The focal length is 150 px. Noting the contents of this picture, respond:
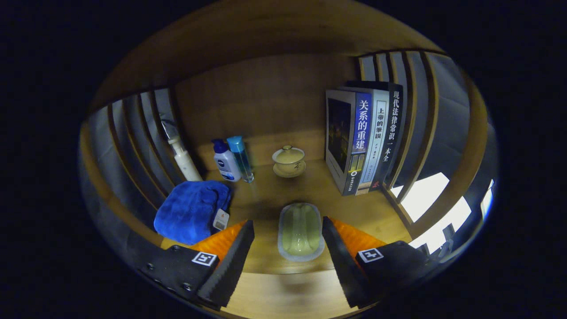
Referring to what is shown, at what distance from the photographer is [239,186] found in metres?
0.394

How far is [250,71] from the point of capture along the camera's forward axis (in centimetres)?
30.8

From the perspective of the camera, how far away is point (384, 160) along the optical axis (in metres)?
0.254

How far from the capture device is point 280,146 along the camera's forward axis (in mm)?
450

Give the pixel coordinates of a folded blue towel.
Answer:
(191, 210)

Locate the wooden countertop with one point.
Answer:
[274,195]

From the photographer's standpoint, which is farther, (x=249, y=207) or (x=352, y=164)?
(x=249, y=207)

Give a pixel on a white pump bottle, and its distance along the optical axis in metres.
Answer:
(184,157), 0.336 metres

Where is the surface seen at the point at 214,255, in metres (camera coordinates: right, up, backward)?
(-0.046, -0.066, -0.066)

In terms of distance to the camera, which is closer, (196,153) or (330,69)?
(330,69)

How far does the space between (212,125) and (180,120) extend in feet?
0.411

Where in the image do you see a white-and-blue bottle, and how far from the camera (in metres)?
[225, 160], 0.365 metres

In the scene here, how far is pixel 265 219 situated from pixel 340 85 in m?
0.447

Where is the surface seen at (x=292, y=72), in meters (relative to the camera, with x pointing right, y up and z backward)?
(0.015, 0.291, -0.317)

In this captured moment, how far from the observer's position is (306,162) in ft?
1.534

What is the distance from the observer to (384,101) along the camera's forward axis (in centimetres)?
18.5

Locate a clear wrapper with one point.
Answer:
[300, 231]

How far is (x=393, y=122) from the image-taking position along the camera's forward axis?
0.207 metres

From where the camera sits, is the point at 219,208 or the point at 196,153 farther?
the point at 196,153

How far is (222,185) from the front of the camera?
30.3 cm

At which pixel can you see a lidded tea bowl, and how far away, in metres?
(288, 160), 0.369 metres

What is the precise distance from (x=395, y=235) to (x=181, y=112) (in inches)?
26.84

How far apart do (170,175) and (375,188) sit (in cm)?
54.3
